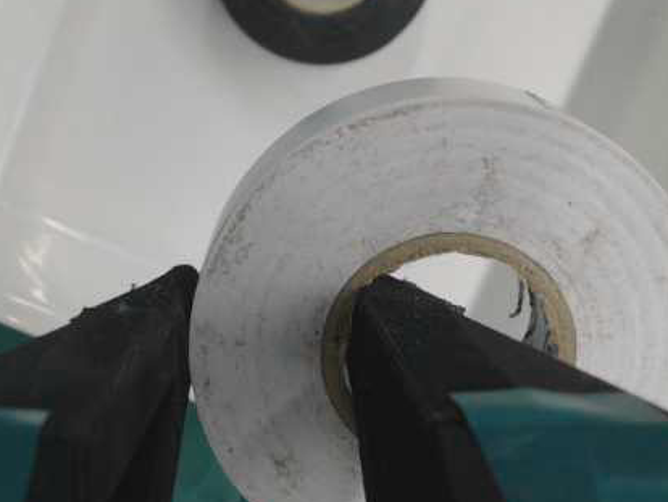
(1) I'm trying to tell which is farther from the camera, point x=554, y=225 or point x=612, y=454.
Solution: point x=554, y=225
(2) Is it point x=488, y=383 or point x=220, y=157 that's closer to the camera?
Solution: point x=488, y=383
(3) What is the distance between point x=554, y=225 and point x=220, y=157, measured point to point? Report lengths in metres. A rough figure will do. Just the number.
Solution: 0.20
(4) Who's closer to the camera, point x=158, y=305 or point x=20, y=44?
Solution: point x=158, y=305
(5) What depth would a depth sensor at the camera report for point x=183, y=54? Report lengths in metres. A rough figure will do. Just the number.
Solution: 0.32
